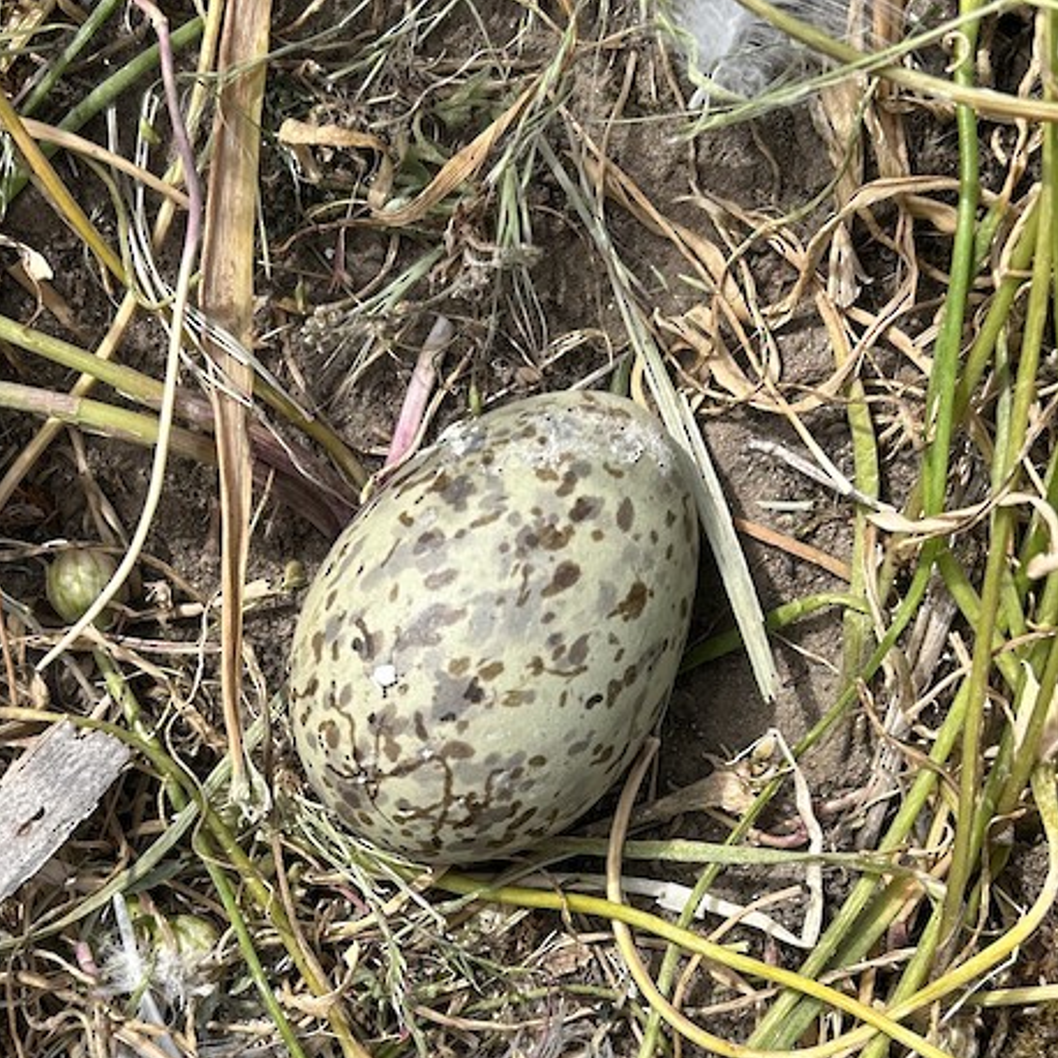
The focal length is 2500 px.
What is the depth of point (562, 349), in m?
0.388
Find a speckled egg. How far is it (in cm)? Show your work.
Location: (495, 631)
Endpoints: (368, 835), (629, 403)
Apparent span = √((629 − 368)² + (835 − 403)²) = 505 px
Physical span ≈ 7.2 cm
Depth = focal length × physical span / apparent span = 2500 × 7.2 / 505 = 35.6 cm
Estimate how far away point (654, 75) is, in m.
0.382
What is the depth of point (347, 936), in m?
0.383
